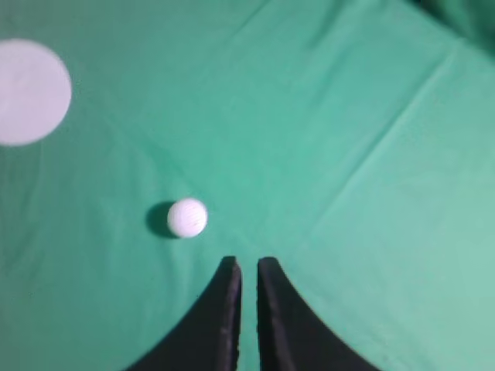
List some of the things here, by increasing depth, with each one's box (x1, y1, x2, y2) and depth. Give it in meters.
white ball: [168, 198, 207, 238], 0.388 m
white ball: [0, 39, 72, 145], 0.454 m

